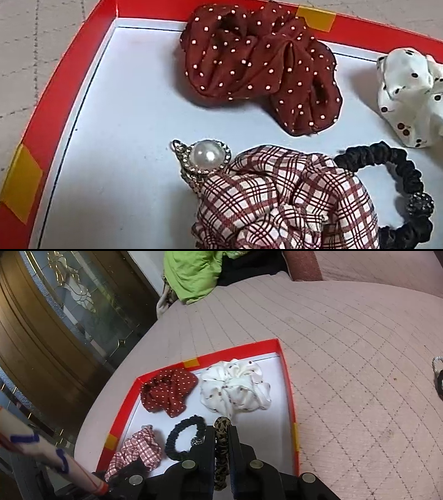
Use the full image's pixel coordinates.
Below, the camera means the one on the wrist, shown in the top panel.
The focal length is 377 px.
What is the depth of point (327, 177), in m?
0.120
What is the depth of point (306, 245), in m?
0.108
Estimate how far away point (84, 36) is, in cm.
16.7
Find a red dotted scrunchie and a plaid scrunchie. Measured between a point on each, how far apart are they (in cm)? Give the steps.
Red dotted scrunchie: pixel (259, 67), depth ~ 16.0 cm
Plaid scrunchie: pixel (290, 220), depth ~ 10.9 cm
Offset across the image ~ 5.8 cm
Depth offset = 16.0 - 10.9 = 5.1 cm
Distance = sqrt(offset across the image**2 + depth offset**2) = sqrt(5.8**2 + 5.1**2) = 7.7 cm
